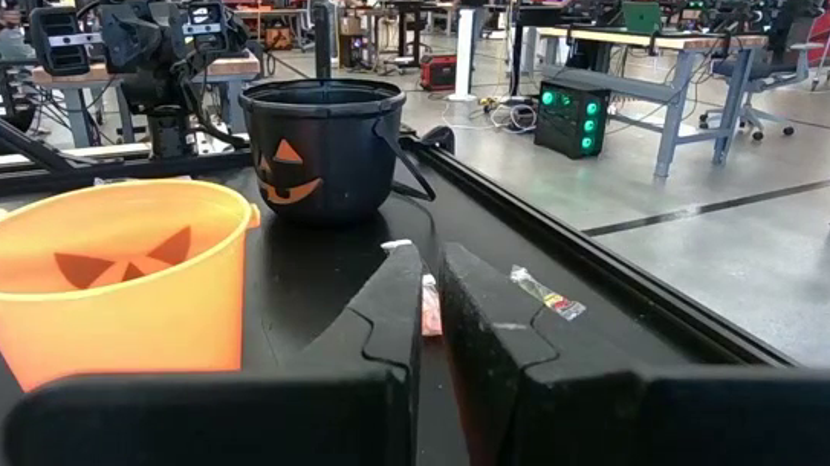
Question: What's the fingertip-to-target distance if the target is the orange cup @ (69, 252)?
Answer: 29.5 centimetres

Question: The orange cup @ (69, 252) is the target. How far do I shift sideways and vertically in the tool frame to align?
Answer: 21.0 centimetres left / 9.3 centimetres down

